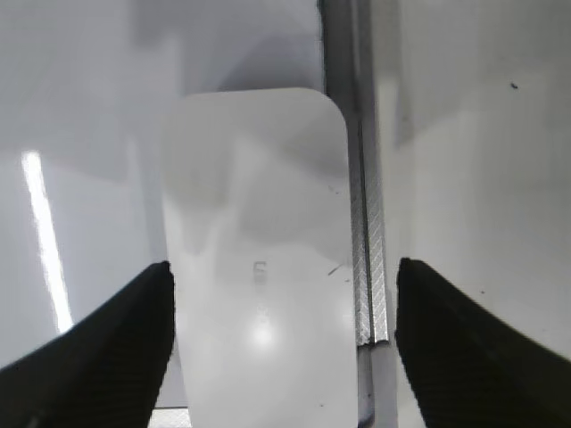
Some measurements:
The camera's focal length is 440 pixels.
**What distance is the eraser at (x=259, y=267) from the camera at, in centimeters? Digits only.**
15

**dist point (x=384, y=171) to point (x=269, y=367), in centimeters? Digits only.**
9

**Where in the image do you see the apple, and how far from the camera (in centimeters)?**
Can't see any apple.

